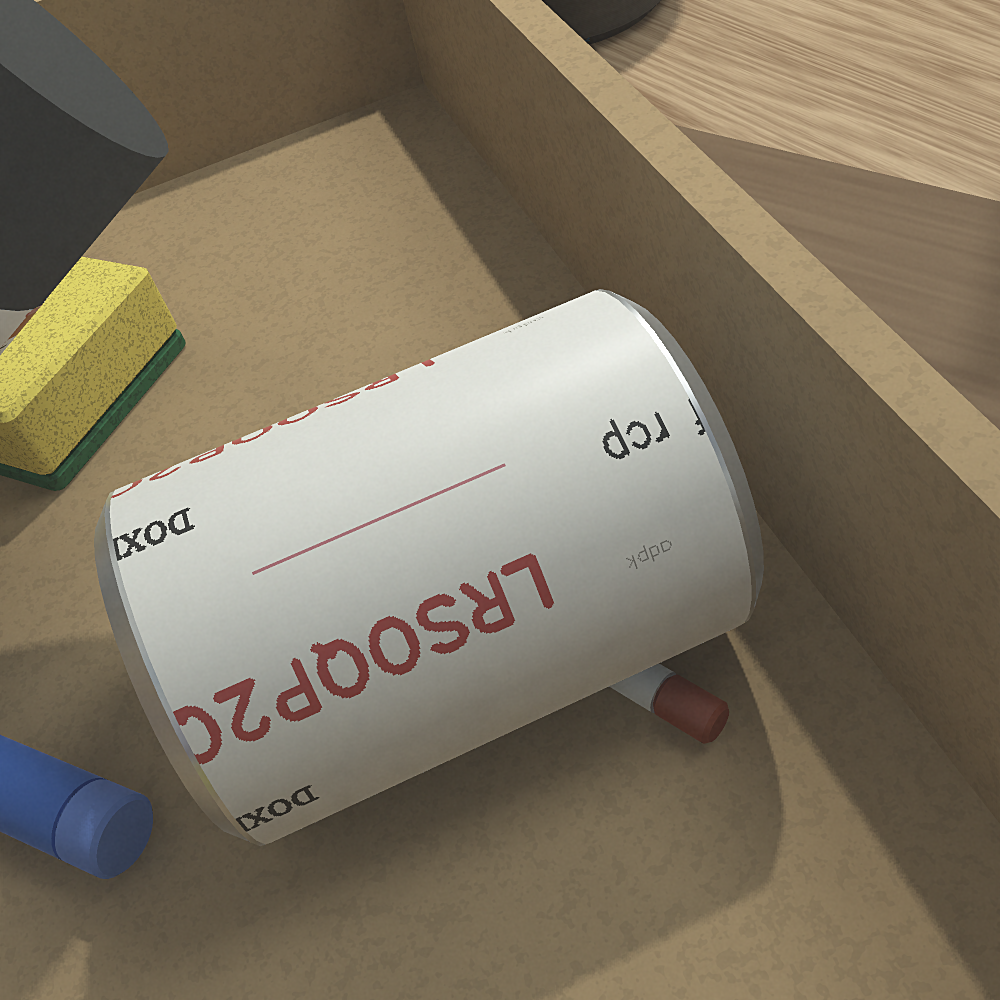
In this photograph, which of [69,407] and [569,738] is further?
[69,407]

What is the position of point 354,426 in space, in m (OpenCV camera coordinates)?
(-0.026, -0.013, 0.195)

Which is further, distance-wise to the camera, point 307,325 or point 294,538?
point 307,325

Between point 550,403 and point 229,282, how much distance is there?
0.198 metres

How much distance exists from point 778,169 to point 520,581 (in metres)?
0.216

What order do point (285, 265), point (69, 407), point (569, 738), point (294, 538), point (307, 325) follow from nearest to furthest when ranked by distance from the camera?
point (294, 538) → point (569, 738) → point (69, 407) → point (307, 325) → point (285, 265)

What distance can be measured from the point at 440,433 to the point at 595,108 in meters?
0.103

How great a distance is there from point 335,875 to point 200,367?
6.67 inches

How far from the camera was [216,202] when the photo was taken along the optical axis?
1.271 ft

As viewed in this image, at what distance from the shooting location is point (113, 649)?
0.268m

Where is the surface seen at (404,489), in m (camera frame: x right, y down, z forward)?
(-0.016, -0.002, 0.186)

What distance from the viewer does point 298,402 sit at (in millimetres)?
313

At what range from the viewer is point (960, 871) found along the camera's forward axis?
0.654 feet

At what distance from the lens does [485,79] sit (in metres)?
0.329

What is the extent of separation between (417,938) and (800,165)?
0.257 m

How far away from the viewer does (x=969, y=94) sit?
353 mm

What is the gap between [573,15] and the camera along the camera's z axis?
1.315 feet

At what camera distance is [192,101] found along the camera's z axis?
38.6cm

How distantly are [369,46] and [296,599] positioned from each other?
282 millimetres

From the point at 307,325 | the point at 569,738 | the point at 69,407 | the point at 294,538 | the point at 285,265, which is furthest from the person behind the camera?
the point at 285,265

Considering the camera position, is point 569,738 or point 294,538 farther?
point 569,738

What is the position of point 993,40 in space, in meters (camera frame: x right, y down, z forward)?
(0.166, -0.155, 0.370)

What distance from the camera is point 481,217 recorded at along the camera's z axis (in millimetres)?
353
